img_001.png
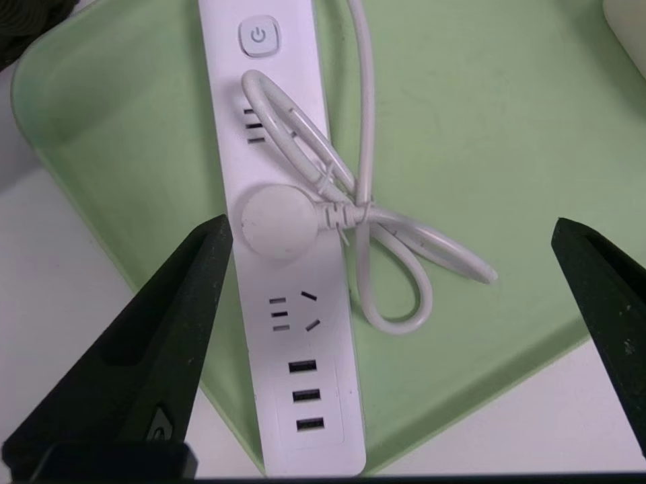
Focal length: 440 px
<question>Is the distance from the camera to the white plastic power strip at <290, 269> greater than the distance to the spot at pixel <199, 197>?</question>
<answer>No.</answer>
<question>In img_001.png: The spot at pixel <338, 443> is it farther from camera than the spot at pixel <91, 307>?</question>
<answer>No.</answer>
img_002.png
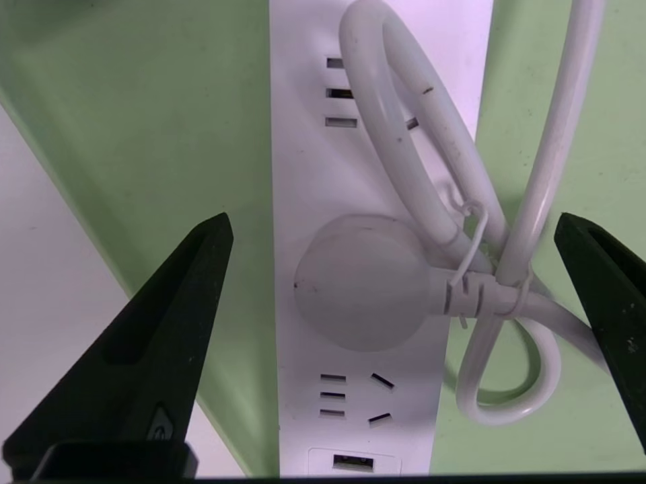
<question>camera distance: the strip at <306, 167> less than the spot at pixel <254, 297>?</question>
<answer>Yes.</answer>
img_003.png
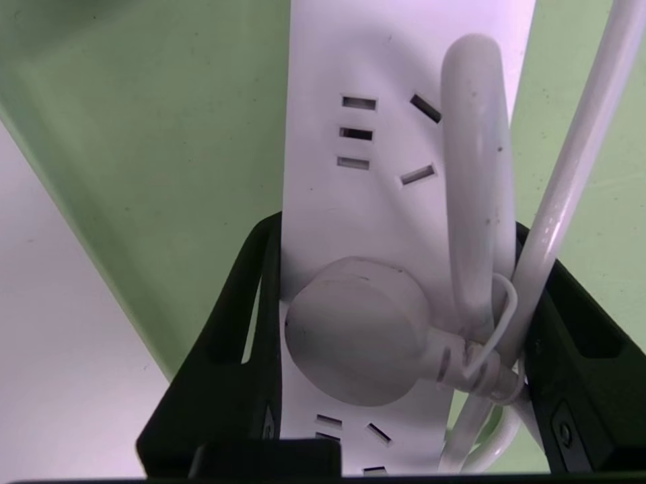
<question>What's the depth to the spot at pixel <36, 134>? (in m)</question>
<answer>0.142</answer>
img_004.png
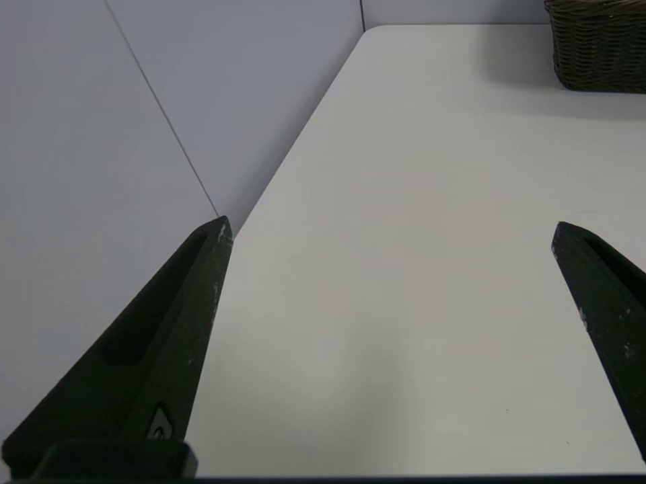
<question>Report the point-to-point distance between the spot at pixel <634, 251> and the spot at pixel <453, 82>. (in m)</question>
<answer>0.275</answer>
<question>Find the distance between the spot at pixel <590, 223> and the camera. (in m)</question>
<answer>0.312</answer>
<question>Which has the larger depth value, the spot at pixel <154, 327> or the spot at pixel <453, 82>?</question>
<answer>spot at pixel <453, 82></answer>
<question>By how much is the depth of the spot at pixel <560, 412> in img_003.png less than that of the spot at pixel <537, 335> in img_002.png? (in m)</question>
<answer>0.057</answer>
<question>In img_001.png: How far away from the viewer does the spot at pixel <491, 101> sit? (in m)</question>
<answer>0.215</answer>
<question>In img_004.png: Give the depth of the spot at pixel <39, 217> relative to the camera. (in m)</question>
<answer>0.233</answer>
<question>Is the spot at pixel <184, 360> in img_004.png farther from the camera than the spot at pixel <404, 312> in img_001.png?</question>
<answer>No.</answer>
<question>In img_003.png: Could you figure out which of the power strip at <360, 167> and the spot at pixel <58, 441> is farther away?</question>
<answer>spot at pixel <58, 441></answer>
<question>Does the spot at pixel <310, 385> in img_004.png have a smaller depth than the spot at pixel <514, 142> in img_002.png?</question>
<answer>No.</answer>
